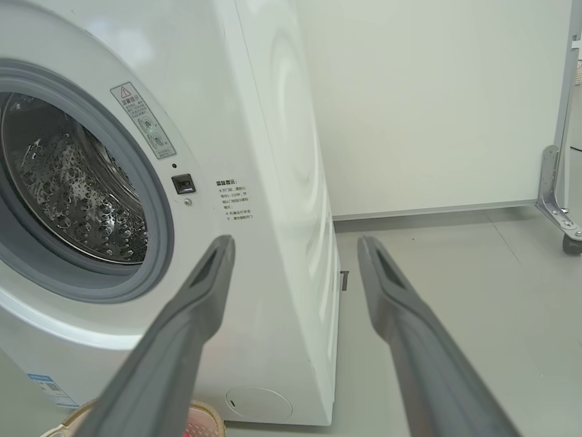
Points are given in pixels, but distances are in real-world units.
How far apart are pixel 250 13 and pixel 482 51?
0.68 meters

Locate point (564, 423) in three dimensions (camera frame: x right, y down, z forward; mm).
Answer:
(429, 320, 464)

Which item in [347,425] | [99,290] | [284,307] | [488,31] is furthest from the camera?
[488,31]

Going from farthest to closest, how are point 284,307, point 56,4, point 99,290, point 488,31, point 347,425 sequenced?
point 488,31 > point 347,425 > point 99,290 > point 284,307 > point 56,4

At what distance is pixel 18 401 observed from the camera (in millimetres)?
695

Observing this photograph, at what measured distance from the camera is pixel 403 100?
0.84m

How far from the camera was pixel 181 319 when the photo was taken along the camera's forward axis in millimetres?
73

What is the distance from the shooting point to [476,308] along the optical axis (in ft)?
2.32

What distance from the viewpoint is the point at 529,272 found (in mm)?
769

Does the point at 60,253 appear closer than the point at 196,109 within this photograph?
No

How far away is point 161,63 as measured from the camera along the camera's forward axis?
0.919ft

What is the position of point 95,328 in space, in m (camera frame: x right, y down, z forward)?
(-0.323, 0.180, 0.491)

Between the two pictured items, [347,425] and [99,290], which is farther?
[347,425]

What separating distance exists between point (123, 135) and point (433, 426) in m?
0.37

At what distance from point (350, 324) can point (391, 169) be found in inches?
18.01

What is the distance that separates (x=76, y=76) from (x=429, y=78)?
0.77 meters

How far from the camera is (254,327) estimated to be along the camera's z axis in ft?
1.35

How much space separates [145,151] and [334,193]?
0.70m

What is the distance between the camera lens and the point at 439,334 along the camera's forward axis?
0.07 meters

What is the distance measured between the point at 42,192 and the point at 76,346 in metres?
0.27

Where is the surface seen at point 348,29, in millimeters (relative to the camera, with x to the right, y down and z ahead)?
(133, -450, 779)

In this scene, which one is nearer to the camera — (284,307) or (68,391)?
(284,307)

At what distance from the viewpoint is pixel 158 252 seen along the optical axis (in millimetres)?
395
